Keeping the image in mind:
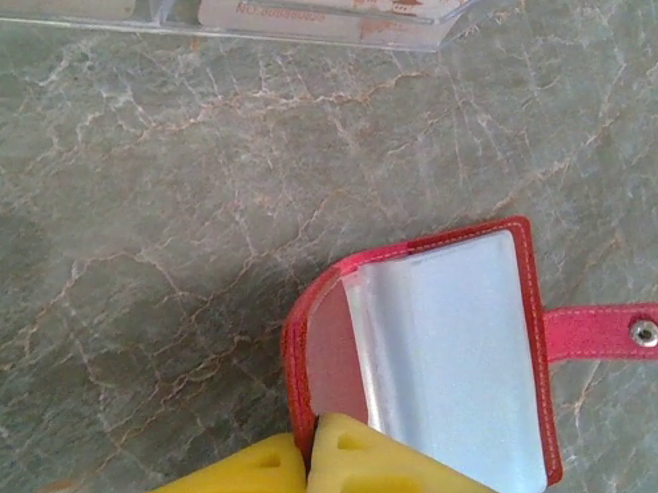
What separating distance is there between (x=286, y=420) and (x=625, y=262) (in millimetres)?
190

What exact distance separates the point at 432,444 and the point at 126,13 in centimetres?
14.4

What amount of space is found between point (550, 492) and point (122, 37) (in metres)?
0.227

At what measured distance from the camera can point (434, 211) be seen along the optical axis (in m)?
0.179

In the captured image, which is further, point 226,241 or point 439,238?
point 439,238

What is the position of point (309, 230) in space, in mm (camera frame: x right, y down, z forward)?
(-6, -5, 150)

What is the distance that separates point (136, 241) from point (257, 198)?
0.034m

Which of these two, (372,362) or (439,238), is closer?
(372,362)

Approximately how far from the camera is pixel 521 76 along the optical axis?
20.8 centimetres

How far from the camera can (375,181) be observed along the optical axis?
165mm

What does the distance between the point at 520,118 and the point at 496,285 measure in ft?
0.233

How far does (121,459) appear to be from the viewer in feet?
0.391

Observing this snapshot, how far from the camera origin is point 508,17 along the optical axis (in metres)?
0.203

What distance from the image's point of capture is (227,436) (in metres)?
0.135

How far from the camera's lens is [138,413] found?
0.399 ft

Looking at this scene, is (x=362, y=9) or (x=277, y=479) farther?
(x=362, y=9)

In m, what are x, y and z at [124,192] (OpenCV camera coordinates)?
(-0.048, -0.013, 0.121)

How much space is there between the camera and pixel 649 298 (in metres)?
0.266

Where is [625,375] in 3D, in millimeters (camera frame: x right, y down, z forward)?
(140, 61, 252)

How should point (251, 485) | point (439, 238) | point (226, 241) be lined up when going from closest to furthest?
point (251, 485)
point (226, 241)
point (439, 238)

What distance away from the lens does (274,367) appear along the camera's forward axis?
0.143 metres

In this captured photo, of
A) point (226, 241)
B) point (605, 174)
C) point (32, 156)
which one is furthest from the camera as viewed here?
point (605, 174)

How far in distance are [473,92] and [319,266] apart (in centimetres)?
9.1
